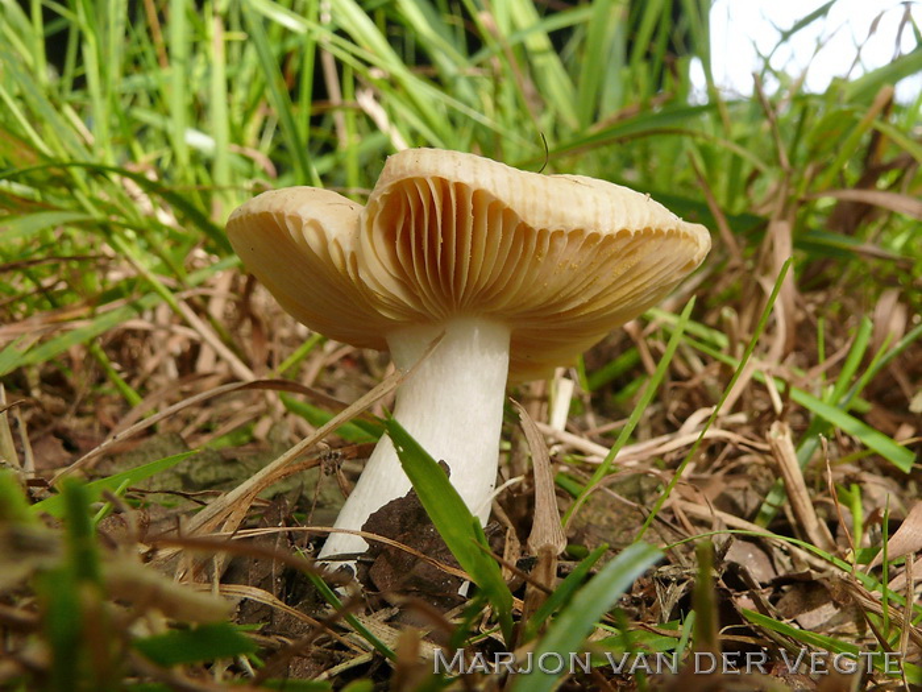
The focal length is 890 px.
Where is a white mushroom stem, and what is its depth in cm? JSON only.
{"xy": [439, 421], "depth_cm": 13.1}
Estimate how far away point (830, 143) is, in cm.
18.1
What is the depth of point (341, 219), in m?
0.115
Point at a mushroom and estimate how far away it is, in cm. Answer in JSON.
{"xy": [465, 291], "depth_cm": 12.6}
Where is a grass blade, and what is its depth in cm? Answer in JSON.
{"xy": [453, 523], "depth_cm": 10.0}
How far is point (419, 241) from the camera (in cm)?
12.1
